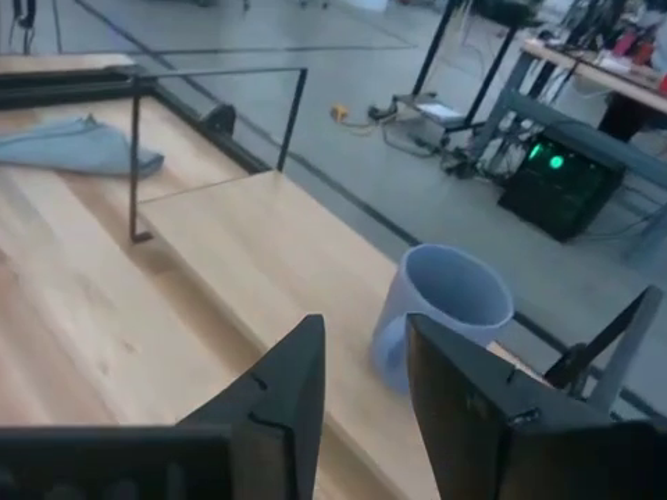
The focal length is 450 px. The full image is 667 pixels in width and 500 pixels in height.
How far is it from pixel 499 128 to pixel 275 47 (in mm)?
2126

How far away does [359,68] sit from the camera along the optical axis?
414.5 cm

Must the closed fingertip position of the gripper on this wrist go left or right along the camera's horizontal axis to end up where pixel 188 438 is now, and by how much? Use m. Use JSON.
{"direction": "left", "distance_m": 0.019}

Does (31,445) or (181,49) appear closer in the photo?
(31,445)

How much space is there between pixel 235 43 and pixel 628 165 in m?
3.06

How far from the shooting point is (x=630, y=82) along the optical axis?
2.36 m

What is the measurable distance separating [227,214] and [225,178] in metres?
0.16

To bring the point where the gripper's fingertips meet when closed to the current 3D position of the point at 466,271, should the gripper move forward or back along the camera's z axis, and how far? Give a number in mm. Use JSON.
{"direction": "forward", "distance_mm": 263}

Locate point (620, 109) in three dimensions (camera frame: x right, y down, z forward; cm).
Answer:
(184.5, -90.7, 293.0)

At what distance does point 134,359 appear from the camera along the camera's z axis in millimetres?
373

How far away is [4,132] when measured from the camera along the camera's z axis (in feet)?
1.84

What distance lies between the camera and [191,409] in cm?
35.4

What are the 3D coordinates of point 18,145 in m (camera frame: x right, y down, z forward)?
(-0.368, -0.123, 0.515)

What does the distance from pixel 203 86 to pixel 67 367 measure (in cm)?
293.5

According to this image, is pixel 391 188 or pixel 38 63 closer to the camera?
pixel 38 63

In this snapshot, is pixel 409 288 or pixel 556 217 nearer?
pixel 409 288

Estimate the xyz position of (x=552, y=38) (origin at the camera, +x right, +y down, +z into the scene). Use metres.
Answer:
(1.340, -1.298, 2.784)

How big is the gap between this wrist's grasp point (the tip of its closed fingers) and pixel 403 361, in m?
0.24

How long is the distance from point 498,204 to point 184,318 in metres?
2.67

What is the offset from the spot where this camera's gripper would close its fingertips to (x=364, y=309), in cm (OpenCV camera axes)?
(2.2, 3.7, 32.3)

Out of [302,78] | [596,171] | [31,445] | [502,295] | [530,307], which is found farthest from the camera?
[596,171]

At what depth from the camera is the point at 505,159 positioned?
10.288 ft

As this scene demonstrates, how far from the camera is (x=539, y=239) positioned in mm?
2610

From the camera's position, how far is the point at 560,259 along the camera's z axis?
2.49m

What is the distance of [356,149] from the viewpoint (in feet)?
9.42

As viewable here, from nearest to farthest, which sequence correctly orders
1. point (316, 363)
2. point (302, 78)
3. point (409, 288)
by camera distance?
point (316, 363) < point (409, 288) < point (302, 78)

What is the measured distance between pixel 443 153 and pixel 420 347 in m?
3.20
